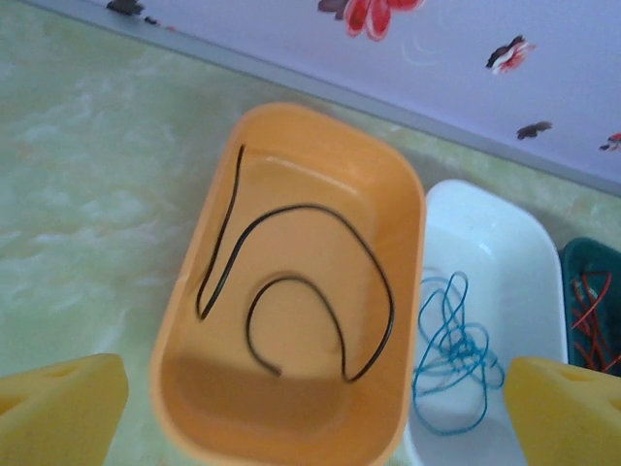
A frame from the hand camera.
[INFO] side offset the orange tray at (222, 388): left: 0.065 m
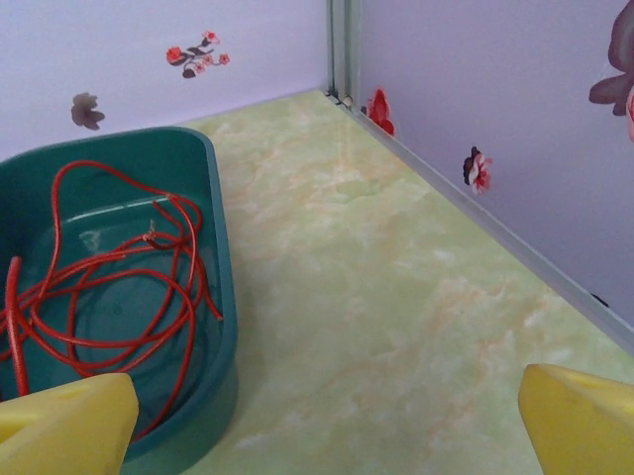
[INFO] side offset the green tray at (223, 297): left: 0.045 m
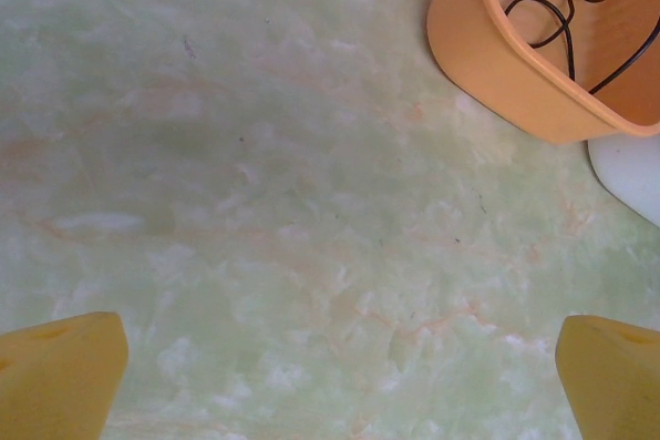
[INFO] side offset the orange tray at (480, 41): right: 0.073 m
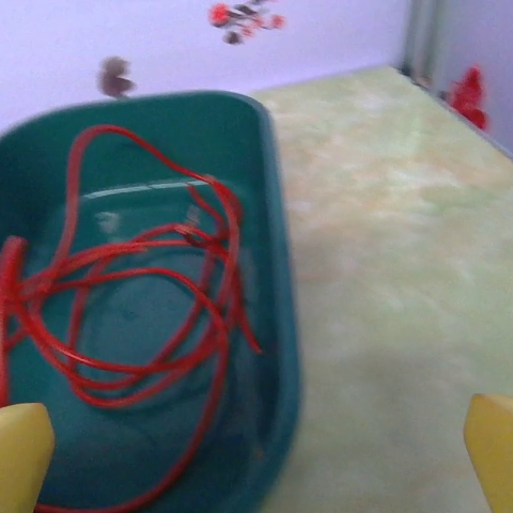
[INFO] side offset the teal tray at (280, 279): right: 0.008 m
